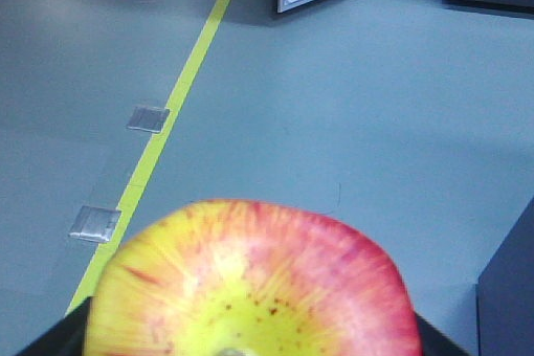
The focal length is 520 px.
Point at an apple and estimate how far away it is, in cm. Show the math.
Pixel: (252, 345)
Opposite edges: (86, 337), (419, 337)
Size in pixels = 419 - 86 = 333 px
True size ≈ 6.5 cm
Distance from the camera = focal length × true size / size in pixels = 520 × 6.5 / 333 = 10.2 cm
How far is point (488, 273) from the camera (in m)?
1.264
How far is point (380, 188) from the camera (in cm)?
154.9
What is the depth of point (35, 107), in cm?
180.5
